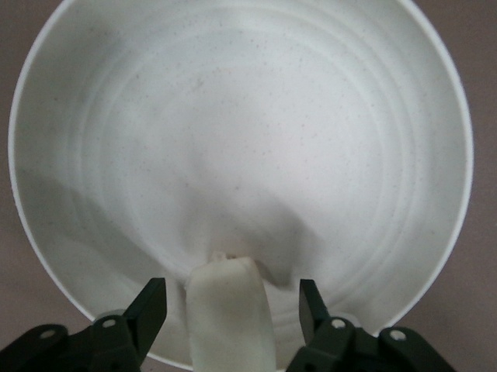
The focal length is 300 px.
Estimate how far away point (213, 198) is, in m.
0.16
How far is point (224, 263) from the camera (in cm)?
15.0
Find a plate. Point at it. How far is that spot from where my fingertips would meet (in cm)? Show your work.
Where the fingertips would meet: at (232, 302), depth ≈ 16.4 cm
Plate: at (241, 132), depth ≈ 14.6 cm
Ahead = object depth − fingertip depth = 14.6 − 16.4 = -1.8 cm
Right of the fingertips ≈ 0.6 cm
Down from the fingertips ≈ -9.0 cm
Total distance = √(ahead² + right² + down²) = √((-1.8)² + 0.6² + (-9.0)²) = 9.2 cm
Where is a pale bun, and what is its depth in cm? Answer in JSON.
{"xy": [231, 314], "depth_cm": 13.7}
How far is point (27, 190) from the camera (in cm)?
13.8
